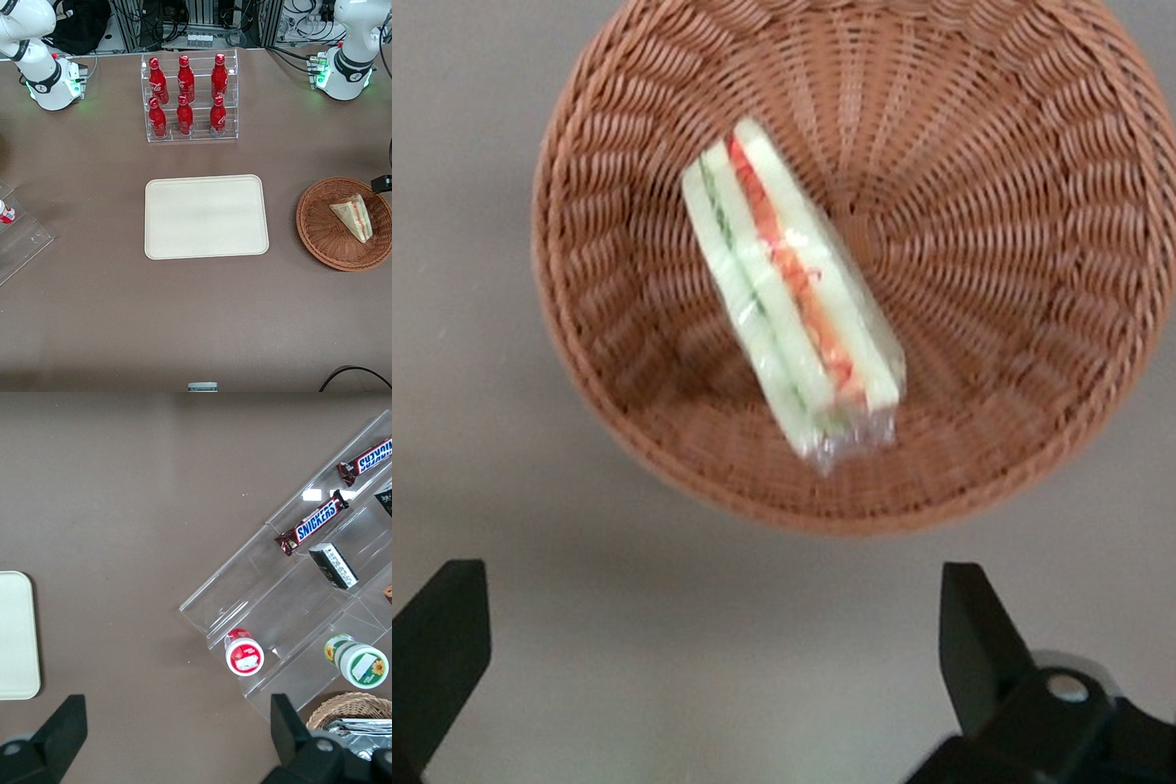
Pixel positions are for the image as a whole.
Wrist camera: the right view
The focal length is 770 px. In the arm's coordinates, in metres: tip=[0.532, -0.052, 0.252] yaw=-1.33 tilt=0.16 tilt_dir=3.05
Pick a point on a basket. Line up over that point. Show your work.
Basket: pixel (862, 40)
Where the gripper would land: (765, 337)
Offset right in the picture ~ 0.041 m
Offset up in the picture ~ 0.117 m
Picture right, in the arm's axes = (cos(yaw), sin(yaw)) = (cos(-1.33), sin(-1.33)) = (0.238, -0.971)
Picture up, in the arm's axes = (-sin(yaw), cos(yaw)) = (0.971, 0.238)
Move = offset right * picture right + offset up * picture up = 0.041 * (0.238, -0.971) + 0.117 * (0.971, 0.238) = (0.123, -0.012) m
Target = tip + move = (0.532, -0.052) + (0.123, -0.012) = (0.655, -0.064) m
Distance to move = sqrt(0.123**2 + (-0.012)**2) = 0.124 m
Already lined up (within 0.02 m)? 0.124 >= 0.02, so no
